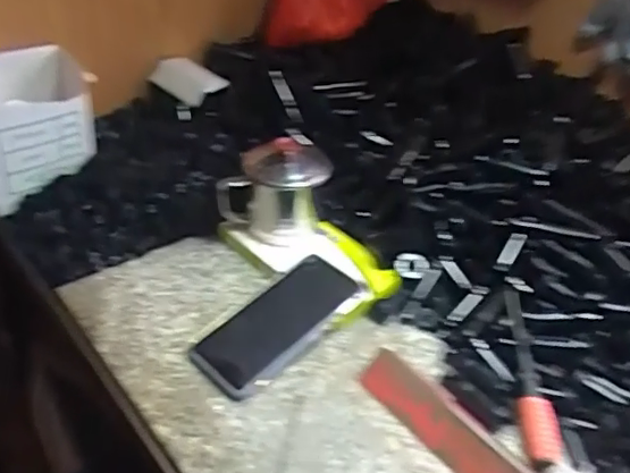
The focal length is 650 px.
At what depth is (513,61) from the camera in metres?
0.811

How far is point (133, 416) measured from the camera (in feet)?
1.713

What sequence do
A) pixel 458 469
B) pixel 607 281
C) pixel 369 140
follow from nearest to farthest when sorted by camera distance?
pixel 458 469
pixel 607 281
pixel 369 140

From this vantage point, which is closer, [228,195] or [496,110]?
[228,195]

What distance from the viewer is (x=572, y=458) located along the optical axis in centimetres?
52.2

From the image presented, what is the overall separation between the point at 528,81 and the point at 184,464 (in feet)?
1.973

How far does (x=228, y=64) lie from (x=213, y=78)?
53mm

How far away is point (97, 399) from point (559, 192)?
729 millimetres

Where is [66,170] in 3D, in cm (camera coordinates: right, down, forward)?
(-28.3, -7.5, 72.9)

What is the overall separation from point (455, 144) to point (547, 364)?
0.895 ft

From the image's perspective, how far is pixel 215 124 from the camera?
2.595 feet

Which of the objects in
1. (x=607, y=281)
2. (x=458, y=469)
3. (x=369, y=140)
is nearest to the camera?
(x=458, y=469)

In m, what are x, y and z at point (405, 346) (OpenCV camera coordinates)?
(0.084, 0.102, 0.608)

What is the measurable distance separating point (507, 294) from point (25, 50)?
1.826 ft

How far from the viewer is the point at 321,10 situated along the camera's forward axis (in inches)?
33.79

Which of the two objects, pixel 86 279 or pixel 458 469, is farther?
pixel 86 279

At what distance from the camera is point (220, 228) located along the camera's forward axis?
69.9cm

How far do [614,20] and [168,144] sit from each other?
516 mm

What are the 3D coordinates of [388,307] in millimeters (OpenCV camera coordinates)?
(72, 70, 640)

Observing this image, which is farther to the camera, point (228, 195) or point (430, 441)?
point (228, 195)

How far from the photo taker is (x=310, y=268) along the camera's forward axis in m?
0.652

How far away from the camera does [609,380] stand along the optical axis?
0.551 m

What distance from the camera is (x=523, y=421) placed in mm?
531
